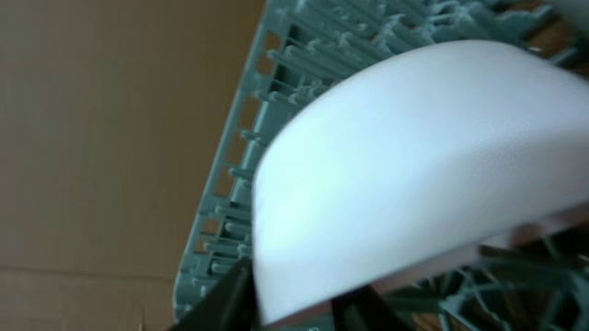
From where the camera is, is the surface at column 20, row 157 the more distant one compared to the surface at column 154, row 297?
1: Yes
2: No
2: No
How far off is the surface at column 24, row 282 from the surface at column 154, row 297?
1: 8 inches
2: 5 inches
1: 8 inches
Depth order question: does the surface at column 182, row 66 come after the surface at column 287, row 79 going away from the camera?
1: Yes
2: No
1: Yes
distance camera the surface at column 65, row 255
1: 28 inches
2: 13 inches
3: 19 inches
3: 19 inches
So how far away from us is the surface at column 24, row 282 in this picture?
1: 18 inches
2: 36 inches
1: 18 inches
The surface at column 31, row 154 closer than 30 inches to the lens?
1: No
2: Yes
2: Yes
